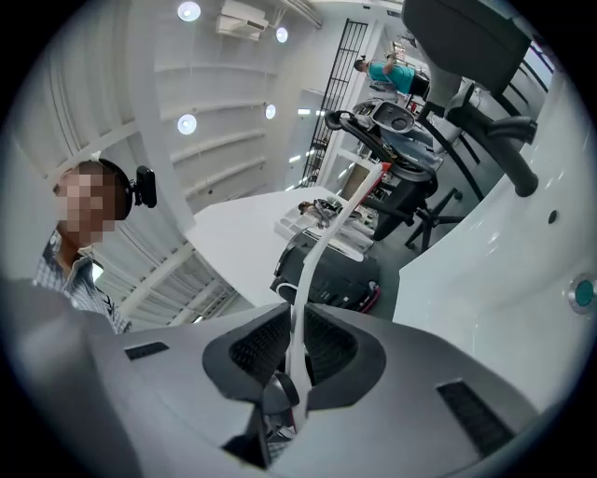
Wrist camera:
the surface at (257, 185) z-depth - 6706 millimeters.
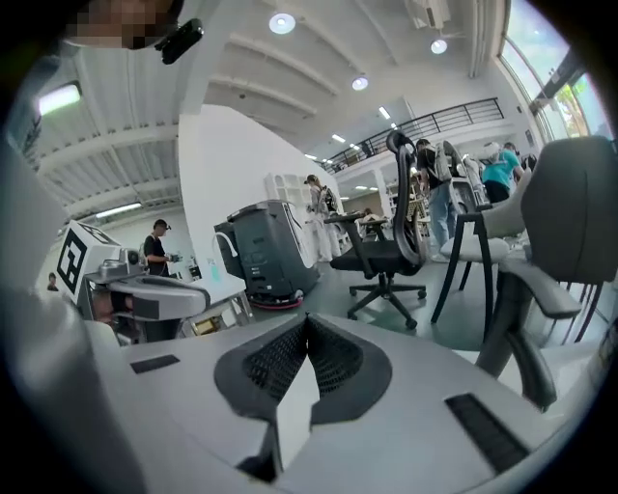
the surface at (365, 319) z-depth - 906 millimeters.
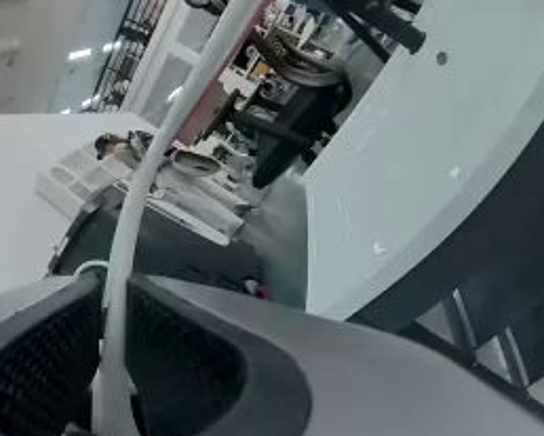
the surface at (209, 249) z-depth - 1746 millimeters.
